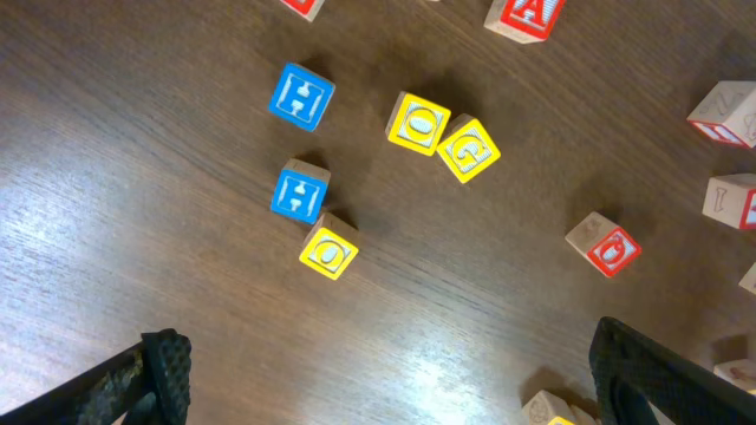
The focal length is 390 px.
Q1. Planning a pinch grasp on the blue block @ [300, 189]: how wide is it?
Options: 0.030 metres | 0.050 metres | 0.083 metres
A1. 0.030 metres

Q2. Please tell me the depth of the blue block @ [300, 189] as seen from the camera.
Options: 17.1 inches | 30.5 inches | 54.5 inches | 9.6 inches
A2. 9.6 inches

